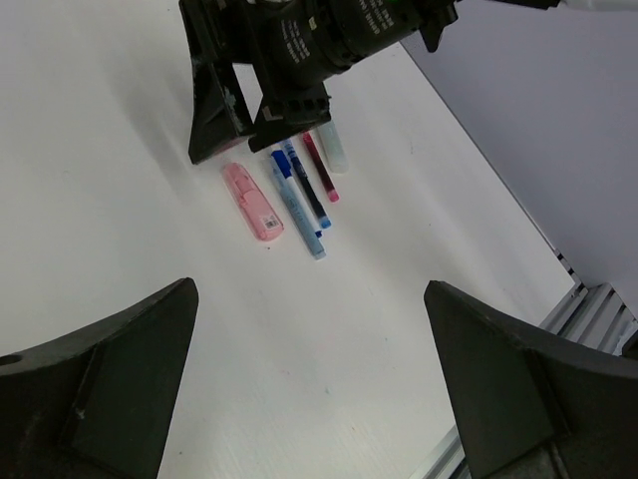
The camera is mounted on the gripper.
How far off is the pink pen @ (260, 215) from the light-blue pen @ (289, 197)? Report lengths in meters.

0.041 meters

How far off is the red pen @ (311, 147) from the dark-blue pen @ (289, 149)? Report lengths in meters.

0.030 meters

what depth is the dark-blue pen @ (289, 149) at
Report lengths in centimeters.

42.5 centimeters

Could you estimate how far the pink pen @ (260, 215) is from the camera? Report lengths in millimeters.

369 millimeters

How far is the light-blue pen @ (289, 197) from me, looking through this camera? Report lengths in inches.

15.5 inches

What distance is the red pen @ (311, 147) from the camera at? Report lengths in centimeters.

44.3 centimeters

